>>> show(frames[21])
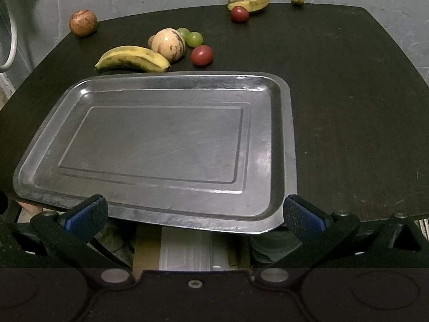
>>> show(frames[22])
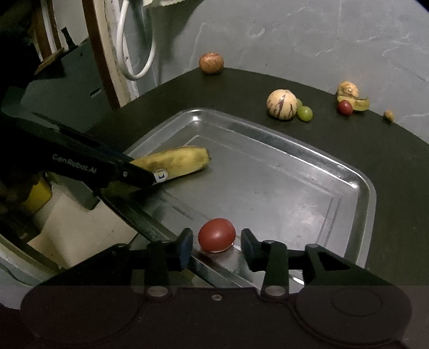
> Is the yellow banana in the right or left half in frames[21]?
left
